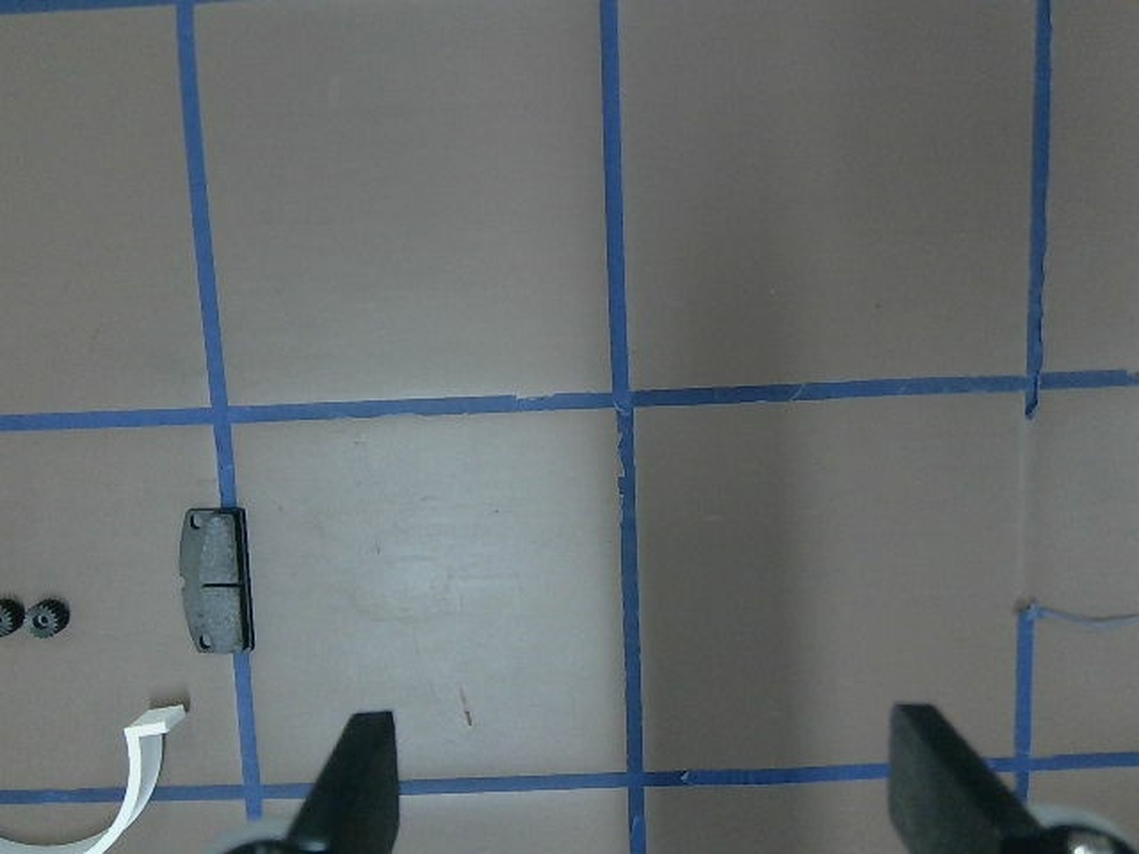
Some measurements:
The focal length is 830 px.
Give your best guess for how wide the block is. 1.7 inches.
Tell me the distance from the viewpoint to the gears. 19.9 inches.
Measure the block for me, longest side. 3.6 inches.
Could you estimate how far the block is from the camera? 19.8 inches.
